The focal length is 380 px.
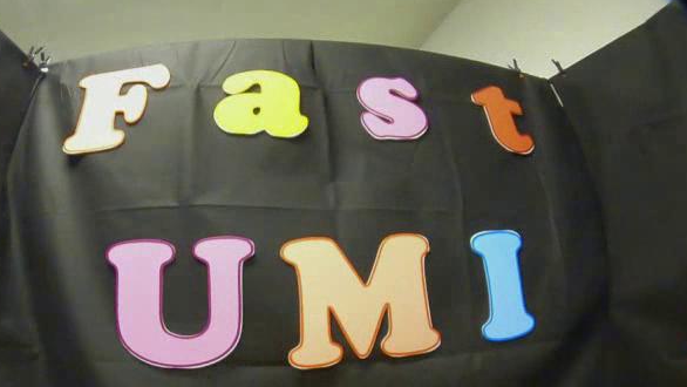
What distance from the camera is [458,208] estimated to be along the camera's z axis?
2.792 feet

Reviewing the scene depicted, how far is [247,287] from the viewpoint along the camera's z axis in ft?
2.191

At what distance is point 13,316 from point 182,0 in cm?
197.1

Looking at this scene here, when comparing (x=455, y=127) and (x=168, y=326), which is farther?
(x=455, y=127)

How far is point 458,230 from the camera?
2.713ft

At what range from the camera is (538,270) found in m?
0.811

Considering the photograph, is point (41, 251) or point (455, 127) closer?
point (41, 251)

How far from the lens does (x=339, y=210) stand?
79.5 centimetres

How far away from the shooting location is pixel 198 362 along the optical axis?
0.582m

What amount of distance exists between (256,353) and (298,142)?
0.530 m

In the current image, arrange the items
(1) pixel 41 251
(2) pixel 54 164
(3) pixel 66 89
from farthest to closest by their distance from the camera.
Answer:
(3) pixel 66 89 > (2) pixel 54 164 > (1) pixel 41 251

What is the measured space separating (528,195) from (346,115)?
1.697 feet

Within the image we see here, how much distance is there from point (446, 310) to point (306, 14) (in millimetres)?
1998

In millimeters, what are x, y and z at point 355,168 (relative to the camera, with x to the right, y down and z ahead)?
(30, -66, 855)

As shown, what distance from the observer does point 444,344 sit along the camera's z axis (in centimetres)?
71.1

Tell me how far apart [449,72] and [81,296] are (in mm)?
1192

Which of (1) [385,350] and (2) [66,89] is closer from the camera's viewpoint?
(1) [385,350]

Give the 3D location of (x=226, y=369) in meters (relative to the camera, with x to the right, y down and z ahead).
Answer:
(-0.205, 0.374, 0.593)

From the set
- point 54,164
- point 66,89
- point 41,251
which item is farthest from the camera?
point 66,89

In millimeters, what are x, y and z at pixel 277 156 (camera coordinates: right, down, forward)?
(-144, -95, 823)

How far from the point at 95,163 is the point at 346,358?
2.410 feet

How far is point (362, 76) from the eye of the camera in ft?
3.239

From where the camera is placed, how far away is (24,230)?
0.601m
